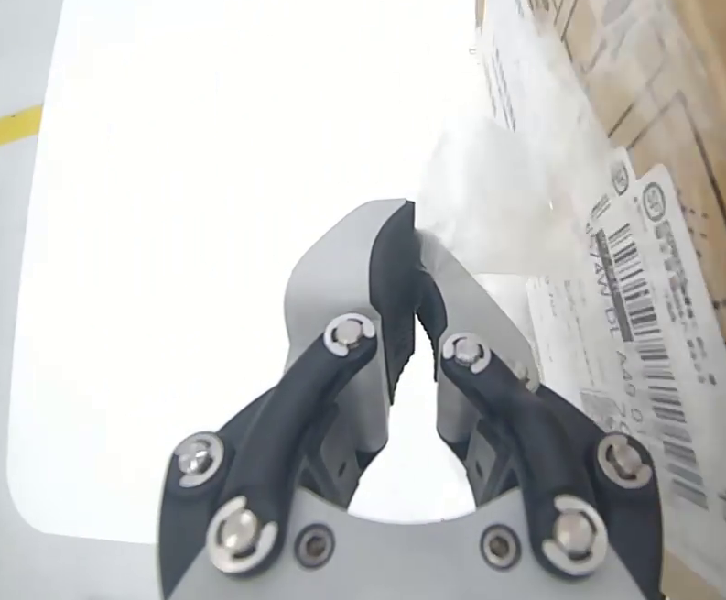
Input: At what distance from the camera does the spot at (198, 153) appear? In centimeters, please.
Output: 34.6 centimeters.
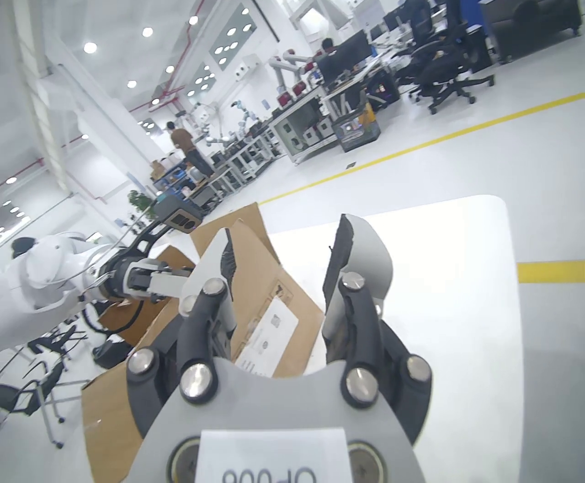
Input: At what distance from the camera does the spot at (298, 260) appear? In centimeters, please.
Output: 66.7 centimeters.
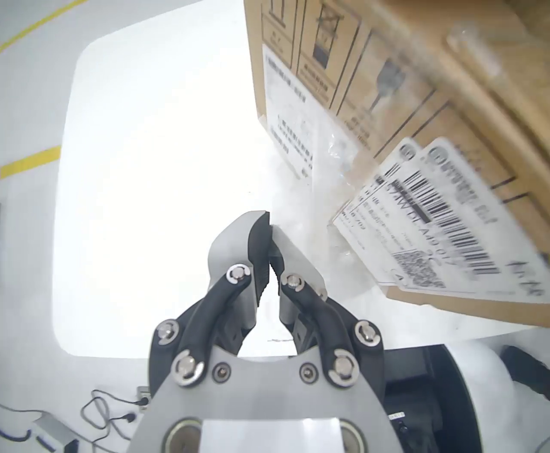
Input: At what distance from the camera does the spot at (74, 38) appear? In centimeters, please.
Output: 128.7 centimeters.
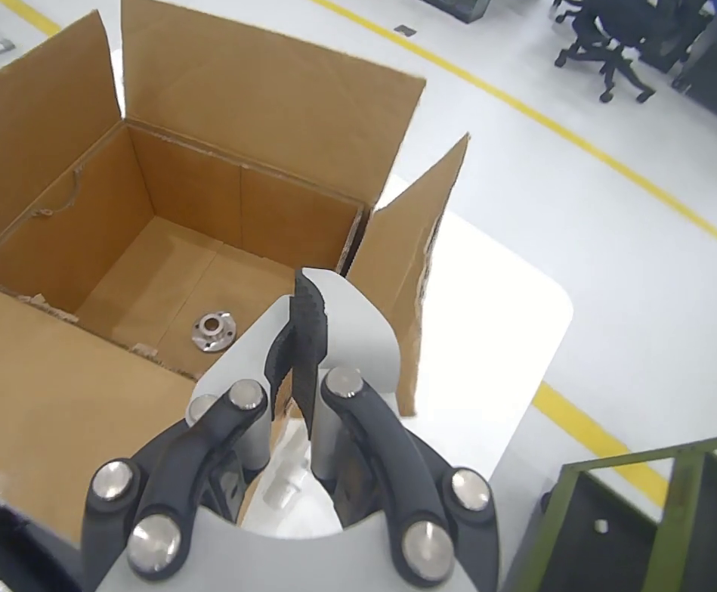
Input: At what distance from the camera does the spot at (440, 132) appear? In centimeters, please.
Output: 180.0 centimeters.
